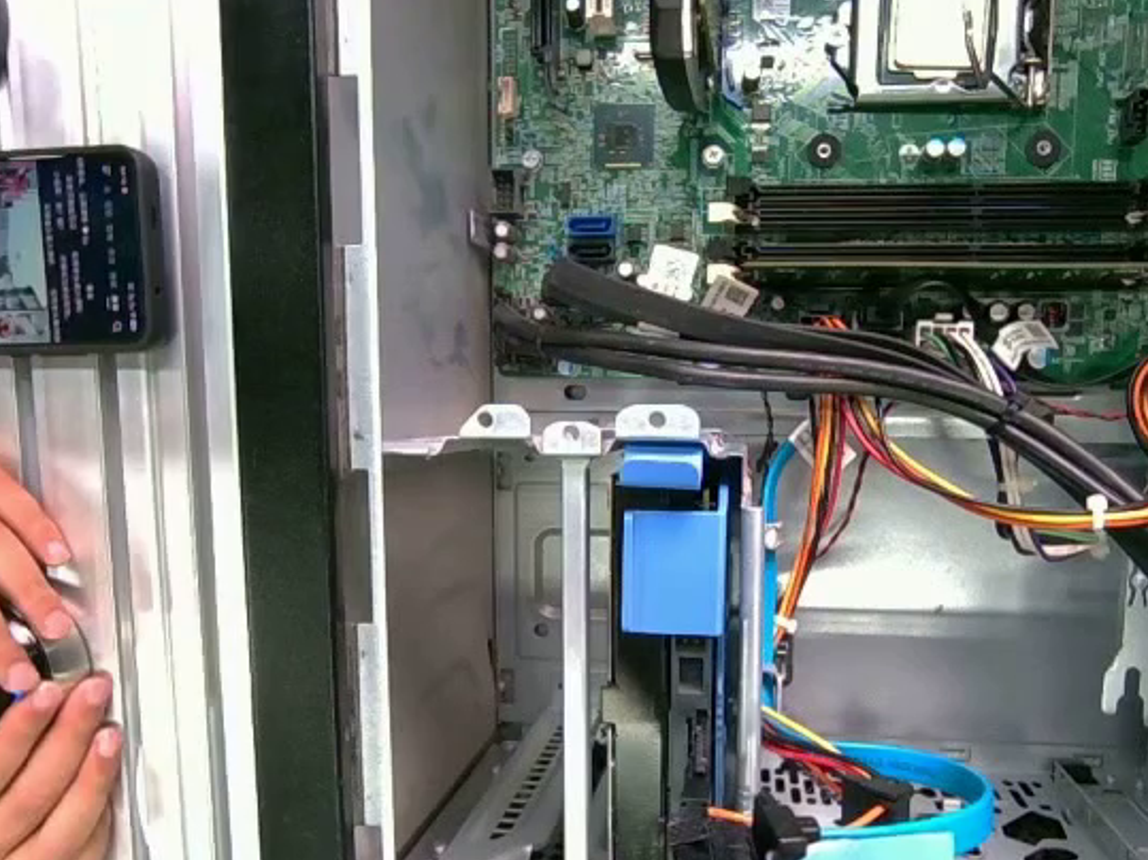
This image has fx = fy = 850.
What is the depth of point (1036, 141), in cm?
28.7
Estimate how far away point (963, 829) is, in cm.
15.8
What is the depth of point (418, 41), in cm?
24.5
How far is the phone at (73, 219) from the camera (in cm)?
33.1
